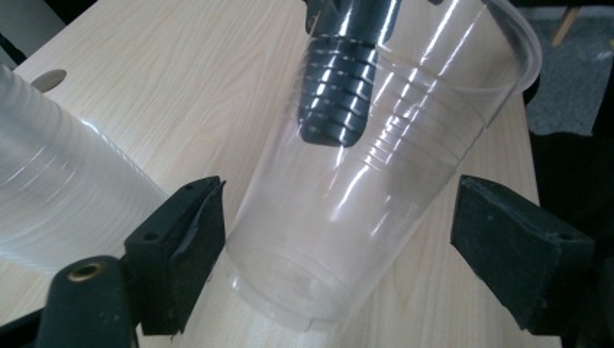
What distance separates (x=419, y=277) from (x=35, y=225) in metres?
0.186

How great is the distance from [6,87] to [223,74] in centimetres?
22.4

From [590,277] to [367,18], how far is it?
8.1cm

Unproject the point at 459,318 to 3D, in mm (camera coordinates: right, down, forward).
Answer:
(79, 75, 162)

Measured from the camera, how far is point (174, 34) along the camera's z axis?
40.0 centimetres

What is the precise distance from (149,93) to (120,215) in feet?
0.715

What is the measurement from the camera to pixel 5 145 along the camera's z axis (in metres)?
0.114

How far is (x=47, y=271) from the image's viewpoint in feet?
0.508

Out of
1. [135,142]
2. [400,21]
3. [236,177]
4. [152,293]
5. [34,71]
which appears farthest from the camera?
[34,71]

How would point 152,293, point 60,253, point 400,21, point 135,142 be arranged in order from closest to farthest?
point 152,293, point 400,21, point 60,253, point 135,142

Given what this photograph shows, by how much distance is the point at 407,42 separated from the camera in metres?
0.084

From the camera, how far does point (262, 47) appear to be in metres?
0.345

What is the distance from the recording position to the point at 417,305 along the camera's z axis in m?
0.170

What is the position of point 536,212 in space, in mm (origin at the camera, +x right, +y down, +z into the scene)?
(54, 9, 74)

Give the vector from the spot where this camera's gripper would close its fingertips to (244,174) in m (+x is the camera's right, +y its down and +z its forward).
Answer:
(-0.059, -0.007, 0.131)

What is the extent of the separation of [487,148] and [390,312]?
5.25 inches

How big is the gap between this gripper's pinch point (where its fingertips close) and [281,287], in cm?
3.7

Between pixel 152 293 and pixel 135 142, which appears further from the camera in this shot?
pixel 135 142

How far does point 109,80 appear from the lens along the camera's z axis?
0.363 m

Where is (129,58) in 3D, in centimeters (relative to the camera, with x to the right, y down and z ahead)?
(-21.9, -14.2, 38.5)

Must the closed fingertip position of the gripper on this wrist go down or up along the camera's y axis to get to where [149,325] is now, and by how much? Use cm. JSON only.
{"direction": "down", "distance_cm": 2.5}

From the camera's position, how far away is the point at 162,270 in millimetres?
61

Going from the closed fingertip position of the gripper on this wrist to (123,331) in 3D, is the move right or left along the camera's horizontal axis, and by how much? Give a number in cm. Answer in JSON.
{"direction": "left", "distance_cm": 3.7}

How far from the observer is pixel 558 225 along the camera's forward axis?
6.8cm

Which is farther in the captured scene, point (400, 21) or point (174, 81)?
point (174, 81)

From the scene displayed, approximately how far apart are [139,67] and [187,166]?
18.8 centimetres

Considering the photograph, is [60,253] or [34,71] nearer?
[60,253]
